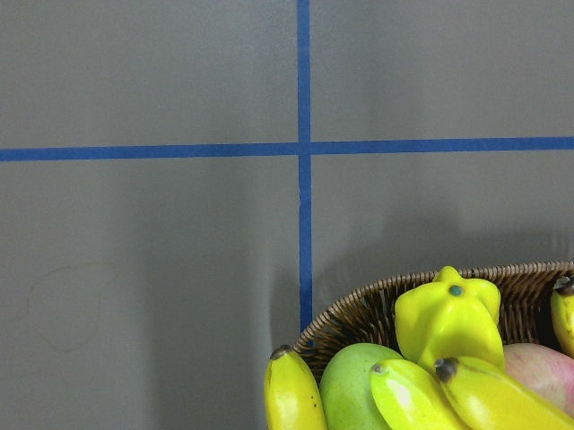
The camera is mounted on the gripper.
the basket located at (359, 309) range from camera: 300 millimeters.
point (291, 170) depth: 333 millimeters.
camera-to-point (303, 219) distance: 333 millimeters.
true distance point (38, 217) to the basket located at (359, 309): 269 millimeters.
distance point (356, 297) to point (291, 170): 113 millimeters.
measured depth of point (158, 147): 336 millimeters.
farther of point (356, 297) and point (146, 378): Point (146, 378).
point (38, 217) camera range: 341 millimeters.
